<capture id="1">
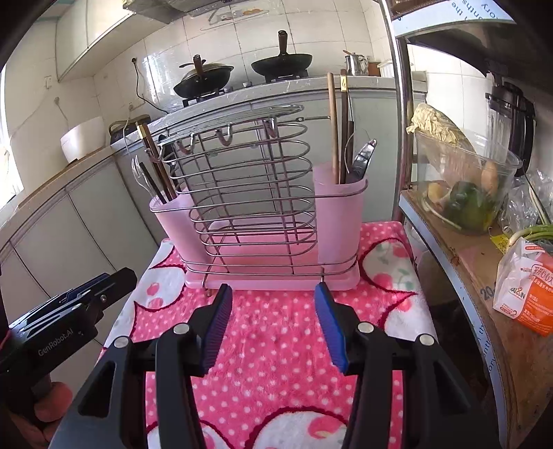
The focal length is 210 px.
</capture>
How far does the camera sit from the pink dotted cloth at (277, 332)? ~258 mm
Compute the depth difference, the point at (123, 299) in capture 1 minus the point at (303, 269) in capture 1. ~535 mm
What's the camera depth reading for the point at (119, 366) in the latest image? ~49 mm
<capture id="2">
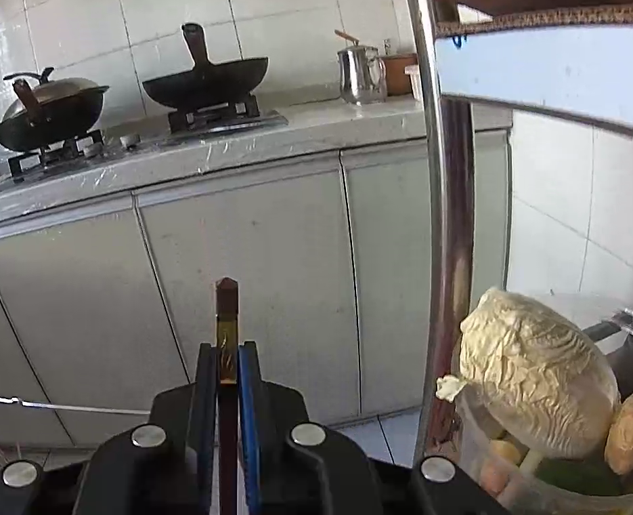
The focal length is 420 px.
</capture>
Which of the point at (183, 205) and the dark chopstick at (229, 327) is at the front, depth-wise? the dark chopstick at (229, 327)
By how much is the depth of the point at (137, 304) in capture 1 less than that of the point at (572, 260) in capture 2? 353 mm
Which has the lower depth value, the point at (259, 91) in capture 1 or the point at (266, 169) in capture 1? the point at (259, 91) in capture 1
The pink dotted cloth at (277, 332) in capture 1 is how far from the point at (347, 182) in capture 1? ~203 mm
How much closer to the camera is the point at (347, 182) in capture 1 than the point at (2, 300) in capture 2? 528 mm
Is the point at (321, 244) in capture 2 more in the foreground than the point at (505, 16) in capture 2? no
